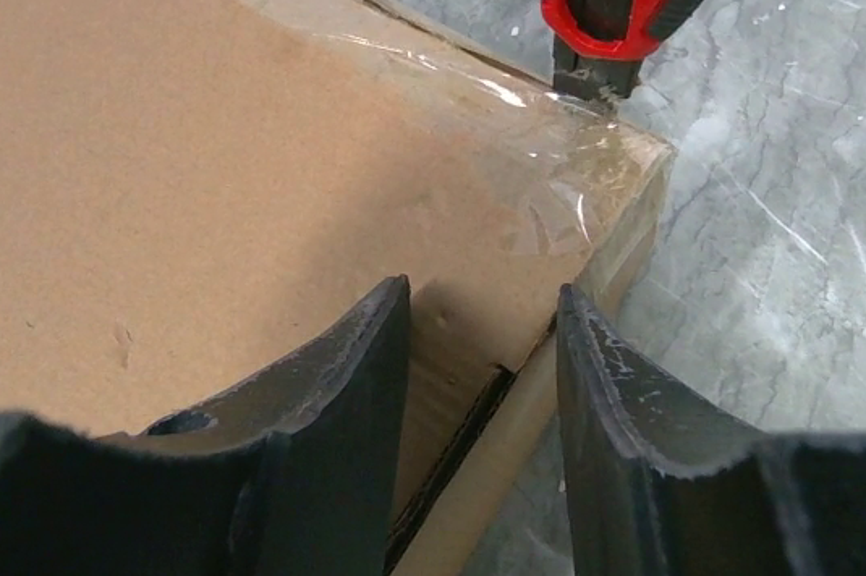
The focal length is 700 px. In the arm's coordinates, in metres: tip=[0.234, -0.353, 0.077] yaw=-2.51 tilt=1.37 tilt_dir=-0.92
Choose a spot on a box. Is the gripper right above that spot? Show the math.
Box: pixel (165, 141)
Where the gripper would land: (487, 296)
Error right in the picture ≈ -0.082 m
Error up in the picture ≈ 0.042 m
Picture right, in the arm's axes = (cos(yaw), sin(yaw)) = (cos(-2.51), sin(-2.51)) = (-0.807, -0.590)
Picture up, in the arm's axes = (-sin(yaw), cos(yaw)) = (0.590, -0.807)
Move = error right × picture right + error up × picture up = -0.082 × (-0.807, -0.590) + 0.042 × (0.590, -0.807) = (0.091, 0.014) m
Goal = tip + move = (0.234, -0.353) + (0.091, 0.014) = (0.325, -0.339) m
Length of the move = √(0.091² + 0.014²) = 0.092 m
Lined up (within 0.02 m)? 0.092 ≥ 0.02, so no
